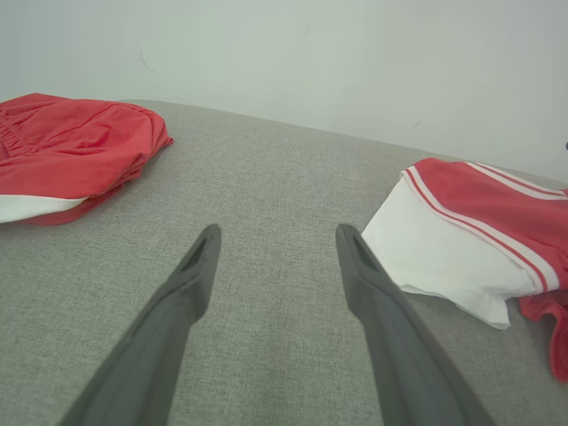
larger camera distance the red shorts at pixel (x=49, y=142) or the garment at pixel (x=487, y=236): the red shorts
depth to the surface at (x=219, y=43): 55.8 cm
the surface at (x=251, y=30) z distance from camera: 54.4 cm
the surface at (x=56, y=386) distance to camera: 13.8 cm
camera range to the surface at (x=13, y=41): 57.0 cm
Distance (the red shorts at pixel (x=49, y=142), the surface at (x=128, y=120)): 7.8 cm
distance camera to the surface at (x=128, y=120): 29.3 cm
